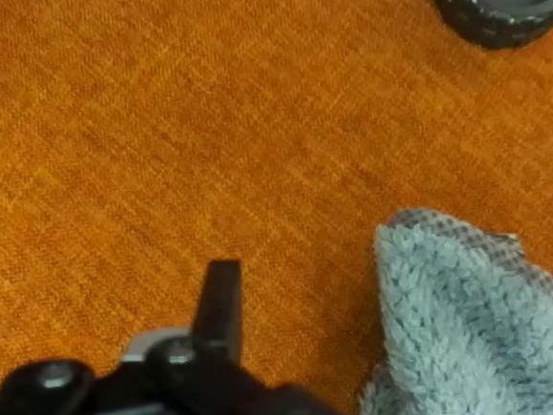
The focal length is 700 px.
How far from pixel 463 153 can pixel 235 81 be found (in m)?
0.101

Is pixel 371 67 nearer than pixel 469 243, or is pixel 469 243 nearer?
pixel 469 243

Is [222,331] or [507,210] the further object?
[507,210]

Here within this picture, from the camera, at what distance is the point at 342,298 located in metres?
0.286

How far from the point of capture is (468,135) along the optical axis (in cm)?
29.1

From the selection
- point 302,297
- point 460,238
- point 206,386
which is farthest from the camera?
point 302,297

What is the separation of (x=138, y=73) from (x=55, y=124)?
1.61 inches

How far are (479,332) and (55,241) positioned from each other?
17.3cm

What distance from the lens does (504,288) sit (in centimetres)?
23.8

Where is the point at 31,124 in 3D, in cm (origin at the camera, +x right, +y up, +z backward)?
(-10.3, 3.5, -30.0)

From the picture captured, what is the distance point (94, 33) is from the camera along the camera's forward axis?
0.304 meters

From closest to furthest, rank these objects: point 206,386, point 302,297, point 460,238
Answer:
point 206,386, point 460,238, point 302,297

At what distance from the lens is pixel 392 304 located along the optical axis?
0.240 metres

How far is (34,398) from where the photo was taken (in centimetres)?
10.3

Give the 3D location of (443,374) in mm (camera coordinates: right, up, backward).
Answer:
(56, -55, -230)

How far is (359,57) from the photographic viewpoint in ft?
0.975

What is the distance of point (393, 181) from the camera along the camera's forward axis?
29.0 centimetres

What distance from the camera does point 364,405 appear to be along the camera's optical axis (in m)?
0.272

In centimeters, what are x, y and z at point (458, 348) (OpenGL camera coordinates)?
(6.3, -4.9, -23.9)

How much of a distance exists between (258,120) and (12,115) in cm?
10.4

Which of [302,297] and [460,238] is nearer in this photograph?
[460,238]

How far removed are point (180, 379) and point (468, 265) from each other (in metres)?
0.152

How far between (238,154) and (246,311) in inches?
2.58
